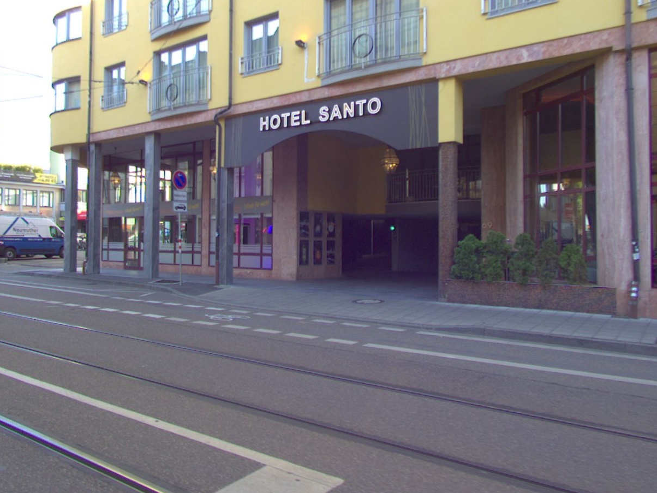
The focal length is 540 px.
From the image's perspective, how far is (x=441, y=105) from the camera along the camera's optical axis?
12427 millimetres

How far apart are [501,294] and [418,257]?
1463 cm

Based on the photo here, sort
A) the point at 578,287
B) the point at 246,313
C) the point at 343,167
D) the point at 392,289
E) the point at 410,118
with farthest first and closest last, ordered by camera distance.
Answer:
the point at 343,167, the point at 392,289, the point at 410,118, the point at 246,313, the point at 578,287

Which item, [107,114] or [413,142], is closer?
[413,142]

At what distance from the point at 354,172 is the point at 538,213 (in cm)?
938

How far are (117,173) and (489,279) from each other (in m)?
16.0

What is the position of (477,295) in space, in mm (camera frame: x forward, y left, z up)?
(12057, -3146, -997)

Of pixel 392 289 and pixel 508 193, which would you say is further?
pixel 392 289

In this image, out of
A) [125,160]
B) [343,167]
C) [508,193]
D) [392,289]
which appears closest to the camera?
[508,193]

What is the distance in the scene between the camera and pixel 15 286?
699 inches

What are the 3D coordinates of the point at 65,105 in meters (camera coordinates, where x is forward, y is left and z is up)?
(20.66, 10.53, 5.47)

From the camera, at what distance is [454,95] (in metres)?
12.3

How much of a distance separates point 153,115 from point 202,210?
13.7 ft

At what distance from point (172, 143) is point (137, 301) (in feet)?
26.4

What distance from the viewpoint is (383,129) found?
13.2m

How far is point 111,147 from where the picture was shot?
2082 centimetres

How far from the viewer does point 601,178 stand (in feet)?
36.2

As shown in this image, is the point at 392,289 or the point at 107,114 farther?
the point at 107,114

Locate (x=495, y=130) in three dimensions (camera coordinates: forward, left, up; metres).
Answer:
(15.50, -4.60, 3.13)

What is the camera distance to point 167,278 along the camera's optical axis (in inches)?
819

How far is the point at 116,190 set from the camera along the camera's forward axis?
2185 cm

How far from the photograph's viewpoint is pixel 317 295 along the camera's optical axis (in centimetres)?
1465

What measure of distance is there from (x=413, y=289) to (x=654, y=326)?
24.9 ft
